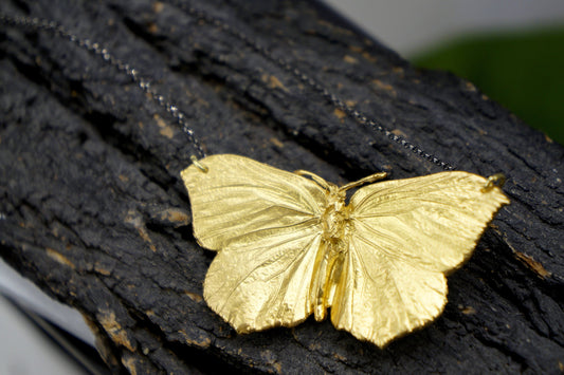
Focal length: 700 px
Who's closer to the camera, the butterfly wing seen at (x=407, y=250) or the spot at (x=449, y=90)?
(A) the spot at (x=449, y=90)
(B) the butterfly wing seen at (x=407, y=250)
B
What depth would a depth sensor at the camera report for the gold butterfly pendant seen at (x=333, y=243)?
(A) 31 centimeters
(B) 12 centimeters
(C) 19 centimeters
B
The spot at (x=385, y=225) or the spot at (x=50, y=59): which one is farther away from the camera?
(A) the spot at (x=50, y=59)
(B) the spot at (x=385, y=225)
A
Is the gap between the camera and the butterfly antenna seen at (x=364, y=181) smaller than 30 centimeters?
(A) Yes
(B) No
A
